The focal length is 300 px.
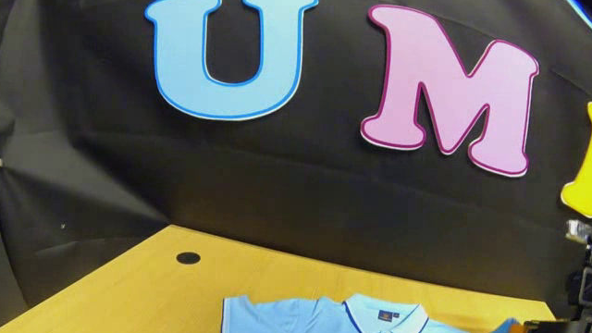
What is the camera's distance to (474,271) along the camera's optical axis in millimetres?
553

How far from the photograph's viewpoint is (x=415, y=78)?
46.8 cm

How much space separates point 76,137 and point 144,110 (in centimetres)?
22.3

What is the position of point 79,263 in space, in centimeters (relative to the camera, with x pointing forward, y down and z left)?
(58.8, 26.3, 55.9)

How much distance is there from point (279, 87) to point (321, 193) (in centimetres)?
23.2

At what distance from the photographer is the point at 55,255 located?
548mm

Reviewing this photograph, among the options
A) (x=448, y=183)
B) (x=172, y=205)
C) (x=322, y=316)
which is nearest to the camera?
(x=322, y=316)

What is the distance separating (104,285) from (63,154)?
0.397 metres

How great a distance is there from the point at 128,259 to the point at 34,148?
0.403 m

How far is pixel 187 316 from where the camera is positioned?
38.3cm

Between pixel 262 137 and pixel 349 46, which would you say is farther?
pixel 262 137

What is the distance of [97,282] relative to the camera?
0.416 m

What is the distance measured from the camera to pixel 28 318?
26.1 centimetres

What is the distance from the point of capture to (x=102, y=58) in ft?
1.735

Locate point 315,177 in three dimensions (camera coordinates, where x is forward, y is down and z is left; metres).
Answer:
(0.552, 0.021, -0.037)

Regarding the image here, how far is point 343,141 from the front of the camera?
20.39 inches

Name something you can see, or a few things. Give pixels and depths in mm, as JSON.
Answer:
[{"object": "wooden table", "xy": [119, 314], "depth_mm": 350}]

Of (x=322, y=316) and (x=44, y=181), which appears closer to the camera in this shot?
(x=322, y=316)
